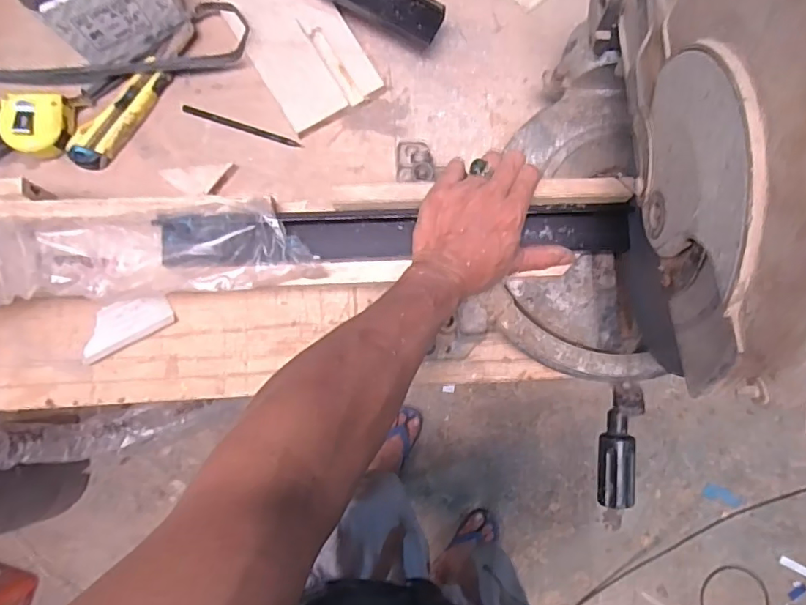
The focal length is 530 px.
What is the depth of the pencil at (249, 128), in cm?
61.1
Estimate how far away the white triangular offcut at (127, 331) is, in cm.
58.4
